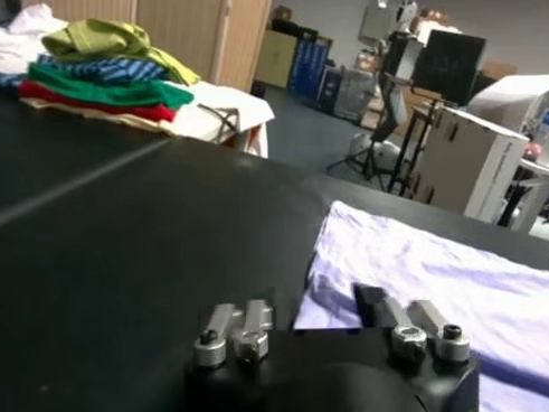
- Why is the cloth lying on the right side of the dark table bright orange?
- It isn't orange; that cloth is a pale lavender or whitish colour.
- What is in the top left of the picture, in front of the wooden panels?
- A pile of colourful fabric
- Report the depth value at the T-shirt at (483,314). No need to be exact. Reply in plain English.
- Looks like 32 cm.
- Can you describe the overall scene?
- A gripper reaches over a large black table where a pale cloth is spread out. A heap of colourful fabric sits at the far left, and the room behind is cluttered with boxes, stands and other equipment on a dark floor.
